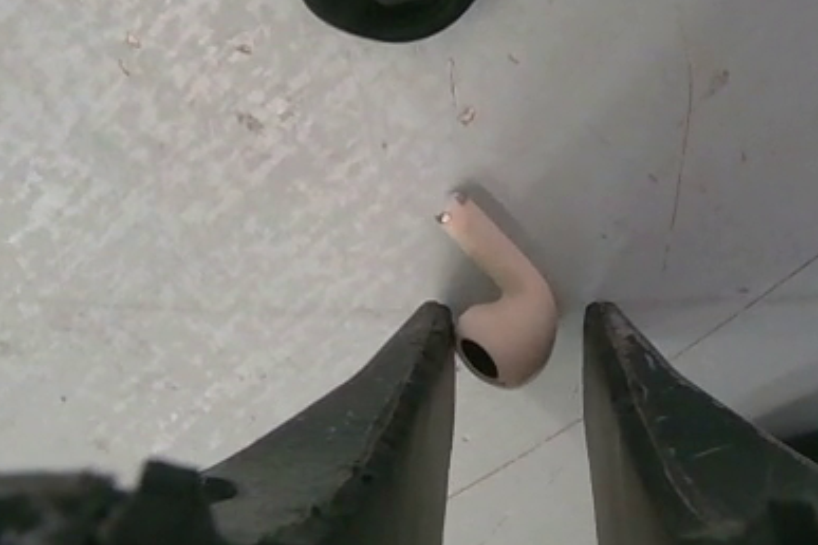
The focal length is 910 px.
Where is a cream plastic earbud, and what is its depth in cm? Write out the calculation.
Location: (502, 328)
Opposite edges: (490, 220), (516, 385)
Size in the image = √((516 − 490)² + (385 − 220)²) = 167 px
True size ≈ 2.8 cm
Depth = focal length × true size / size in the image = 910 × 2.8 / 167 = 15.3 cm
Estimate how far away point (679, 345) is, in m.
0.153
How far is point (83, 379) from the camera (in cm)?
16.4
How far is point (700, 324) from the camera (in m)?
0.150
